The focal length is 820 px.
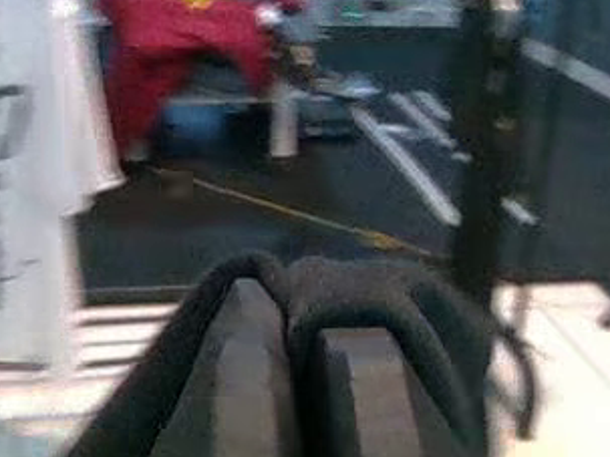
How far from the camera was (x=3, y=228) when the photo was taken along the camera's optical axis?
109.0 cm

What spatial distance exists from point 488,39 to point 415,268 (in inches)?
41.36

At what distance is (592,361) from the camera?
1.59 meters

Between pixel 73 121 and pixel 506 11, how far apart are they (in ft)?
1.86

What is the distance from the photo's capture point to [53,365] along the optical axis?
1.16 m

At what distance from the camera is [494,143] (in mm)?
1146

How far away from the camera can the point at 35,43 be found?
928 millimetres

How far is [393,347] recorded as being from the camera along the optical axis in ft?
0.28

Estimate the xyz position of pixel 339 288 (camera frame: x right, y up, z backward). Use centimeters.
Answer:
(0.4, -0.7, -9.6)

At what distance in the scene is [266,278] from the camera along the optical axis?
0.344 feet

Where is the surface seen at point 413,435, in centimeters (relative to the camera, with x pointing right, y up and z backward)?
(0.9, -1.8, -7.2)

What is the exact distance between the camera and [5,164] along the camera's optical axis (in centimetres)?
104.0

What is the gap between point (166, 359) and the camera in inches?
4.04

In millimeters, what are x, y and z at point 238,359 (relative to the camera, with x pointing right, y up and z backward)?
(-7, -13, -80)
